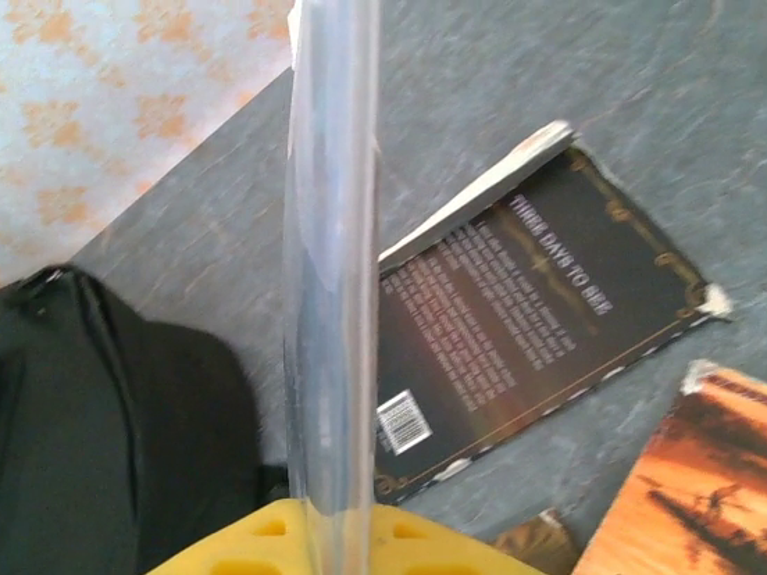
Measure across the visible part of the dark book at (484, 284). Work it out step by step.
Actual span ≈ 13.6 cm
Opposite edges: (441, 210), (557, 408)
Span in the image = √((557 − 441)² + (408 − 210)²) = 229 px
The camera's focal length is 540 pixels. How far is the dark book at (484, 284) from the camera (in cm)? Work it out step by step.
Distance = focal length × actual span ÷ span in the image = 540 × 13.6 ÷ 229 = 32.1 cm
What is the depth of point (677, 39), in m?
0.322
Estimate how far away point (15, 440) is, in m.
0.379
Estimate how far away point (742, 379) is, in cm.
23.3
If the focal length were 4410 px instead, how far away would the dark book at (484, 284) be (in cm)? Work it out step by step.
Distance = focal length × actual span ÷ span in the image = 4410 × 13.6 ÷ 229 = 261.9 cm
